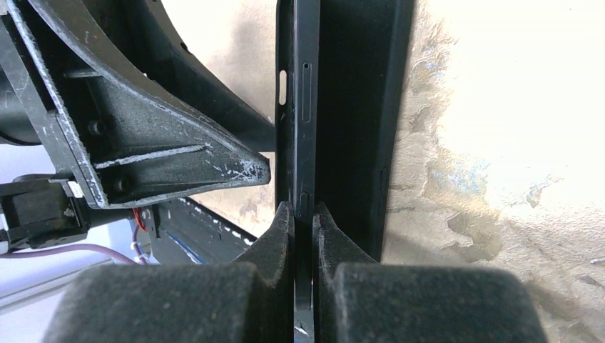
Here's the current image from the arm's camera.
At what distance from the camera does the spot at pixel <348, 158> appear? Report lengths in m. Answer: 0.160 metres
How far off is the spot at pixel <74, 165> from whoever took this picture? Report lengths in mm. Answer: 138 millimetres
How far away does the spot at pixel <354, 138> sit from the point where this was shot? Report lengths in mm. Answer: 155 millimetres
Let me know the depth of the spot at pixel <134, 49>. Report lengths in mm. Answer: 174 millimetres
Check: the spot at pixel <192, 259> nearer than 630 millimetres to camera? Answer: yes
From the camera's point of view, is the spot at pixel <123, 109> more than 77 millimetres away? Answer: yes
